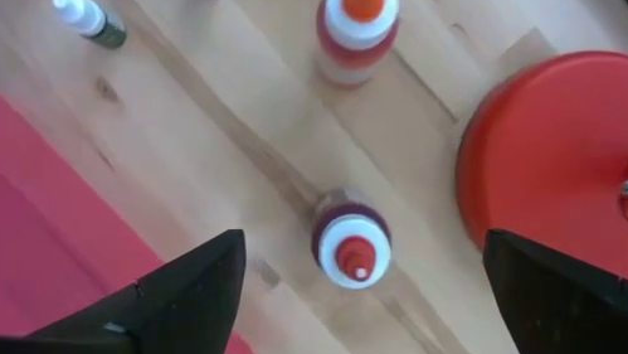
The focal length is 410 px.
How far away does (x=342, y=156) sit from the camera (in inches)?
9.82

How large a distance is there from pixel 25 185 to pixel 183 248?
100mm

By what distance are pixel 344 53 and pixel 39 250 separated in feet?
0.71

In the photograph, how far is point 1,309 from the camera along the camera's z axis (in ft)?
0.83

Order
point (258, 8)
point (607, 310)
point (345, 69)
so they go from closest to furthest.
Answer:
point (607, 310) < point (345, 69) < point (258, 8)

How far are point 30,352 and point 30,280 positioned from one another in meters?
0.26

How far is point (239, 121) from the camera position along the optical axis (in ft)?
0.82

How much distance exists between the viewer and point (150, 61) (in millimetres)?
248

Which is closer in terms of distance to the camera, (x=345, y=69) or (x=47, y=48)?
(x=345, y=69)

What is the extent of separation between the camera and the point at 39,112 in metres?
0.25

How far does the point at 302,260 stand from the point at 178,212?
0.266ft

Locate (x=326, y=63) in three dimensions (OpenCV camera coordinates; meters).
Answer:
(0.007, -0.059, 0.212)

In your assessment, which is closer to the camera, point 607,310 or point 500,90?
point 607,310

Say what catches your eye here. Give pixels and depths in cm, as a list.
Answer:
- dark red-capped bottle (347, 245): 15.3 cm

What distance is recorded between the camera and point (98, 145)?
250 mm

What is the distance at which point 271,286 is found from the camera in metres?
0.25

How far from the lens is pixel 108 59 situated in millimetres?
248

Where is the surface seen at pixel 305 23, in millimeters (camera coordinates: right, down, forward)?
(-5, -92, 246)
